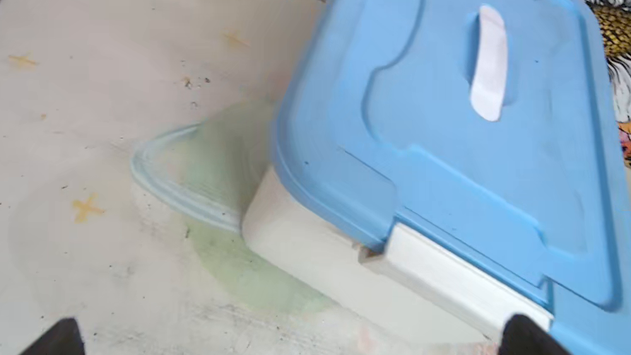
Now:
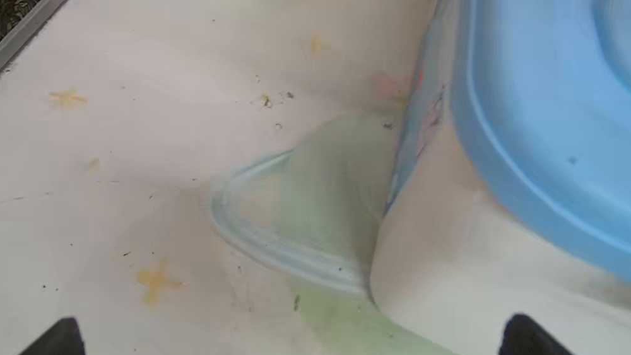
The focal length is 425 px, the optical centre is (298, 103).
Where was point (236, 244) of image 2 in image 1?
[149, 189]
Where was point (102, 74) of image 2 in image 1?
[54, 44]
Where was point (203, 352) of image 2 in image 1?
[116, 258]
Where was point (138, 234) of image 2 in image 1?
[75, 174]
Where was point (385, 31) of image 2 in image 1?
[294, 37]
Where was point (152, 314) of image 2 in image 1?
[81, 230]
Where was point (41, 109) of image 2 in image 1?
[1, 68]
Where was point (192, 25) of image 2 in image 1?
[134, 11]
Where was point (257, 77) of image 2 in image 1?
[182, 63]
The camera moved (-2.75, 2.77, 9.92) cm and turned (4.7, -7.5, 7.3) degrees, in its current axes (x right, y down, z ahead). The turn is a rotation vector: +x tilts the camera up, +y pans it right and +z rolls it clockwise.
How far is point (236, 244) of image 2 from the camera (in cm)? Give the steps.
Match in image 1: (149, 189)
Lens distortion: small, but non-square pixels can throw off triangulation
Depth by eye ≈ 25.1 cm
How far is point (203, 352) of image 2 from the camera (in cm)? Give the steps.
Match in image 1: (116, 258)
Lens distortion: small, but non-square pixels can throw off triangulation
Depth by eye ≈ 21.6 cm
